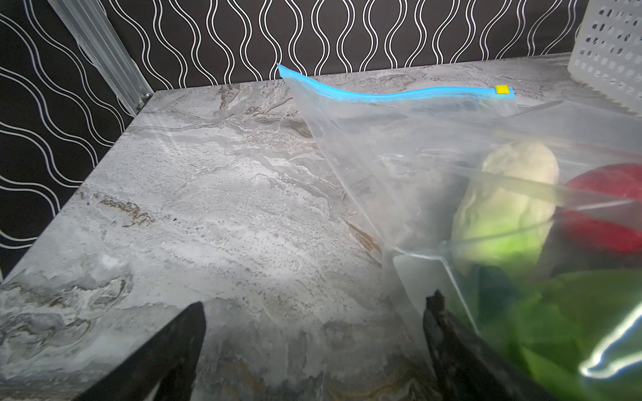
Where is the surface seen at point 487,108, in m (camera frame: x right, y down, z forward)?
(0.214, -0.091, 0.279)

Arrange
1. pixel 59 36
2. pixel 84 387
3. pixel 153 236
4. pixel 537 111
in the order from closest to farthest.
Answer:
pixel 84 387 → pixel 153 236 → pixel 537 111 → pixel 59 36

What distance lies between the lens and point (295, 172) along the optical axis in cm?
23.1

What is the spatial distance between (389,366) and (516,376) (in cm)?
8.4

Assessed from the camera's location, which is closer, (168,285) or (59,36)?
(168,285)

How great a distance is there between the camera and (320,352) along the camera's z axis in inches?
5.29

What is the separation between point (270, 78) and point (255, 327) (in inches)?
15.00

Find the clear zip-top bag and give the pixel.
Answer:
(400, 139)

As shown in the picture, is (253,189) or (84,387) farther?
(253,189)

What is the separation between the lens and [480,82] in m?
0.322

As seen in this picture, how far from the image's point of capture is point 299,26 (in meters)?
0.361

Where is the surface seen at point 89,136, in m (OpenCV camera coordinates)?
(-0.327, -0.068, 0.324)

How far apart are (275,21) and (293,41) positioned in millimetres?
37

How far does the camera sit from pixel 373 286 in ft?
0.513

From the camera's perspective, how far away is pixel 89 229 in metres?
0.201

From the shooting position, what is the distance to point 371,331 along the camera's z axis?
0.139 metres

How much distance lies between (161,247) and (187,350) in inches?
5.16

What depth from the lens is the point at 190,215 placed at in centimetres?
20.5
